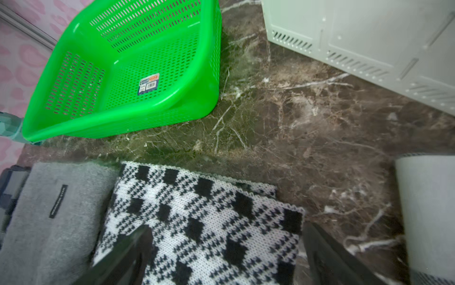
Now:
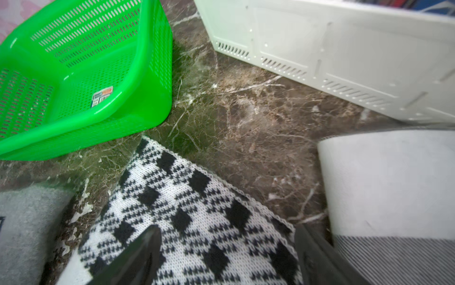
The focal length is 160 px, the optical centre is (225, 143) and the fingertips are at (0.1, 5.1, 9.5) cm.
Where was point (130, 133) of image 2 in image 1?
[175, 122]
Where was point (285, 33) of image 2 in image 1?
[376, 23]
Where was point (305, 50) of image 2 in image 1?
[397, 46]
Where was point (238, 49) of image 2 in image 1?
[298, 41]
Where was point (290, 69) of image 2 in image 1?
[365, 67]
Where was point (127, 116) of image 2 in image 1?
[175, 108]
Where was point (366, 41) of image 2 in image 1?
out of view
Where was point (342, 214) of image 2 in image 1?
[430, 249]
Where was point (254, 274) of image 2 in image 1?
out of view
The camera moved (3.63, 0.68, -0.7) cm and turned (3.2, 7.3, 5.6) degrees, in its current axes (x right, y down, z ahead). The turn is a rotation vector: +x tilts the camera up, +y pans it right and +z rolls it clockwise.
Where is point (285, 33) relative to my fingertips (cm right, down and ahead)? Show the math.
Same point in image 1: (376, 23)
Lens distortion: small
Corrected for the turn = (376, 23) rotated by (-3.2, -7.3, -5.6) degrees = (327, 36)
Parallax in x = 327 - 285 = 42 px
Pixels from centre = 327 - 225 = 102 px
Depth = (focal length * move right - pixels from centre * move ahead) / parallax = (160 * 3.63 - 102 * (-0.7)) / 42 = (580.8 - (-71.4)) / 42 = 652.2 / 42 = 15.5 cm
Right of the camera: about 5.9 cm
Down from the camera: about -9.9 cm
From the fingertips = (right, down, depth) - fingertips = (5.9, -9.9, 15.5) - (0.1, 5.1, 9.5) = (5.8, -15.0, 6.0) cm
Is that point where the fingertips would close? no
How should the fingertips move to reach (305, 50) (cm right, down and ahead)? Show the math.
Same point in image 1: (397, 46)
Lens distortion: small
Corrected for the turn = (397, 46) rotated by (-3.2, -7.3, -5.6) degrees = (346, 54)
Parallax in x = 346 - 305 = 41 px
Pixels from centre = 346 - 225 = 121 px
Depth = (focal length * move right - pixels from centre * move ahead) / parallax = (160 * 3.63 - 121 * (-0.7)) / 41 = (580.8 - (-84.7)) / 41 = 665.5 / 41 = 16.2 cm
Right of the camera: about 8.2 cm
Down from the camera: about -8.7 cm
From the fingertips = (right, down, depth) - fingertips = (8.2, -8.7, 16.2) - (0.1, 5.1, 9.5) = (8.1, -13.8, 6.7) cm
Is that point where the fingertips would close? no
